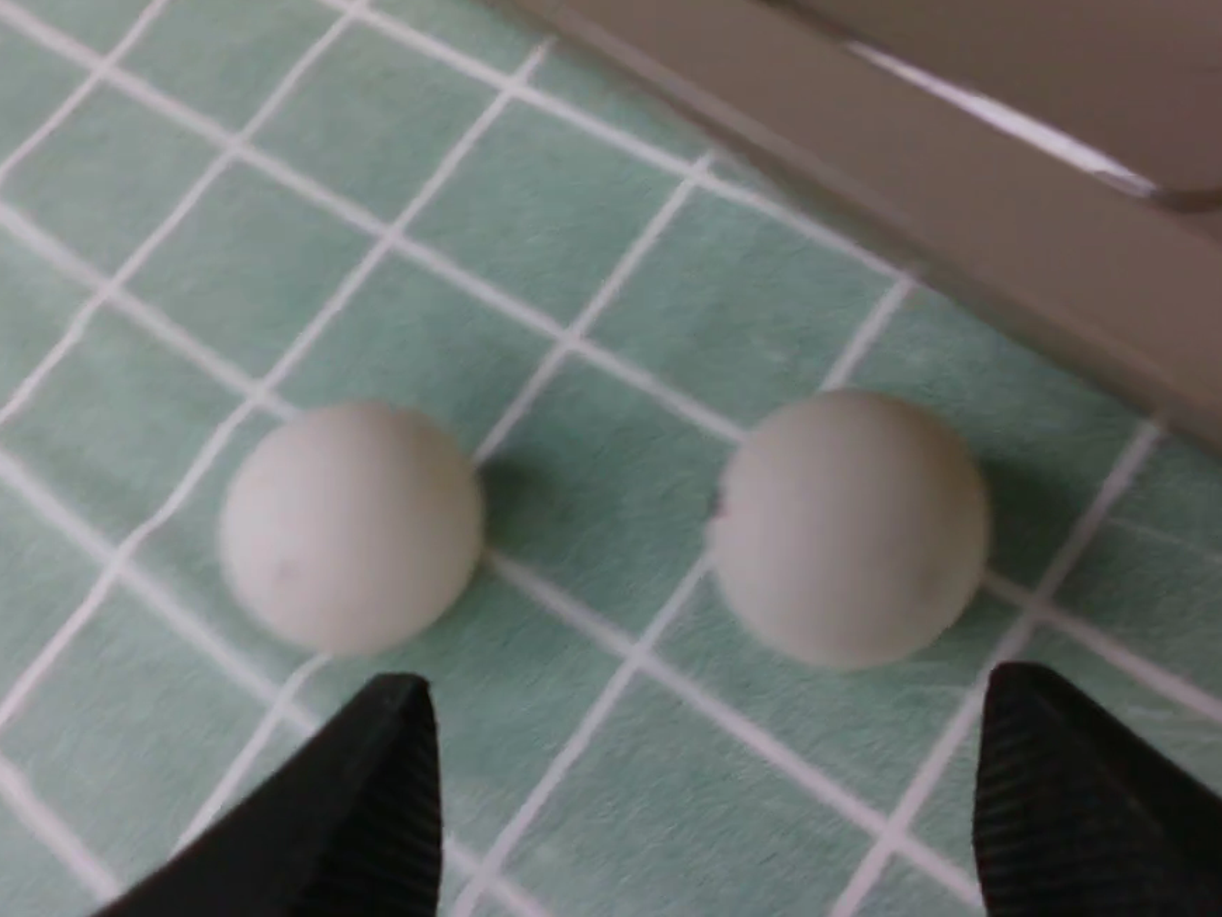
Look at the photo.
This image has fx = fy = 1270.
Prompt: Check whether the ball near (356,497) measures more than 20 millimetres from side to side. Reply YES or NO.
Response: YES

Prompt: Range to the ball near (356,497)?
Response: roughly 198 millimetres

